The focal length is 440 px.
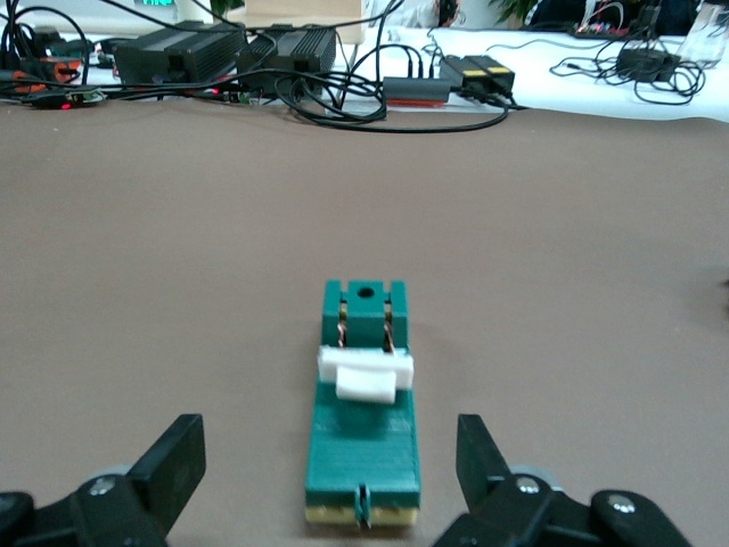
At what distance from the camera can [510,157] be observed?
47.1 centimetres

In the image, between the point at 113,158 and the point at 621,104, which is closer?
the point at 113,158

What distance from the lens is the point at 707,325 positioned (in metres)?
0.273

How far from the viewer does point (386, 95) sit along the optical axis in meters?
0.613

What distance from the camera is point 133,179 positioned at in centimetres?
41.5

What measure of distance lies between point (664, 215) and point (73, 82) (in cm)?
76.9

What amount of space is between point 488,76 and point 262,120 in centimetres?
34.8

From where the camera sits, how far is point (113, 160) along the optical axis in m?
0.449

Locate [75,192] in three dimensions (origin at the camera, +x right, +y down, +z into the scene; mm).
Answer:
(-262, -78, 393)

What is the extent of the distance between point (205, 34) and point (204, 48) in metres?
0.078

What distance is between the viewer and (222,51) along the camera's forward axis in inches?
27.20

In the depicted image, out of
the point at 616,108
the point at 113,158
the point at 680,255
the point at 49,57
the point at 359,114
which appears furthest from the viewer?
the point at 49,57

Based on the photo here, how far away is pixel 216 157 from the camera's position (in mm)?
457

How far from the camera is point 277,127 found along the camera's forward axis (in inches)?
20.83

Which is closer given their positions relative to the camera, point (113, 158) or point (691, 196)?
point (691, 196)

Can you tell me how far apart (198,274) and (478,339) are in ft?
0.628

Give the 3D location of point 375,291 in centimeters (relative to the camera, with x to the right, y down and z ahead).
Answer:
(0.4, 0.6, 21.9)
